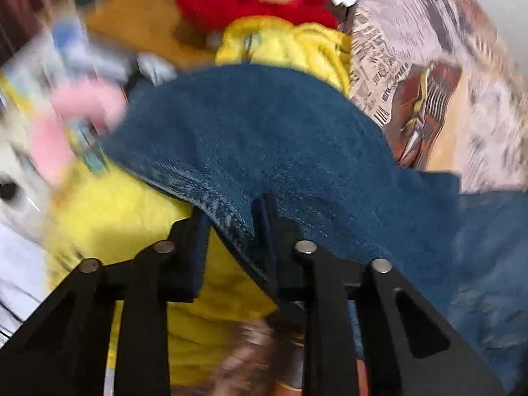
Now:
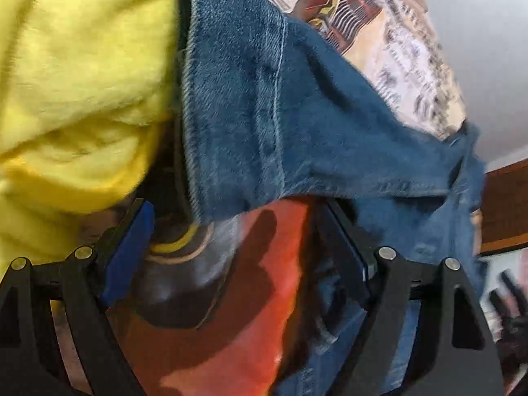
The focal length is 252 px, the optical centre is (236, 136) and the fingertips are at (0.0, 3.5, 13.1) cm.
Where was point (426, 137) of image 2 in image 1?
[510, 196]
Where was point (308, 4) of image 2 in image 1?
[401, 100]
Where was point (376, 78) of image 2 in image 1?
[466, 149]
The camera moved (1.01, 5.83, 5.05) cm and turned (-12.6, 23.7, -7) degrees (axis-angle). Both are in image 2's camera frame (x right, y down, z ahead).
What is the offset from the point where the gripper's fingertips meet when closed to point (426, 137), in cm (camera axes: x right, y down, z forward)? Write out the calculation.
Same point in image 1: (510, 196)
Lens distortion: too large to triangulate
Depth by eye ≈ 24.3 cm
Right of the camera ≈ 23.4 cm
Down from the camera ≈ 0.1 cm
From the fingertips = (right, down, depth) - fingertips = (23.4, 0.1, 24.3) - (0.0, 3.5, 13.1) = (23.4, -3.4, 11.2) cm
If I closed now, would that point be between the fingertips? no
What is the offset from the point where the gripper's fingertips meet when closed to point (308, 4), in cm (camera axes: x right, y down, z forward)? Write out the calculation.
Same point in image 1: (401, 100)
Lens distortion: too large to triangulate
Depth by eye ≈ 22.7 cm
Right of the camera ≈ 7.5 cm
Down from the camera ≈ -13.7 cm
From the fingertips = (right, down, depth) - fingertips = (7.5, -13.7, 22.7) - (0.0, 3.5, 13.1) = (7.5, -17.2, 9.6) cm
If I closed now, would that point be between the fingertips? no
